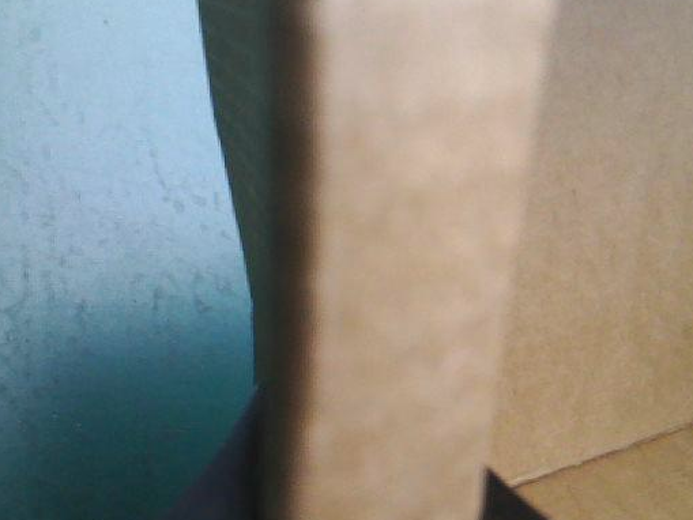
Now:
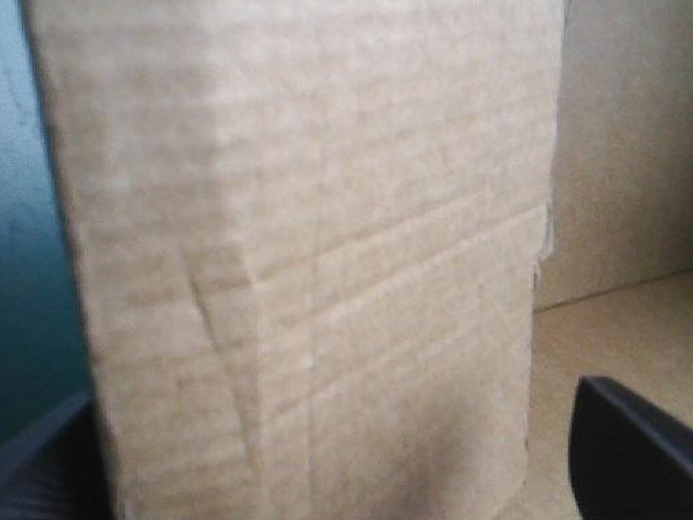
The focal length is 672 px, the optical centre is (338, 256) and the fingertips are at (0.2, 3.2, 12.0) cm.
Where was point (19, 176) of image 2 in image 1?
[162, 247]
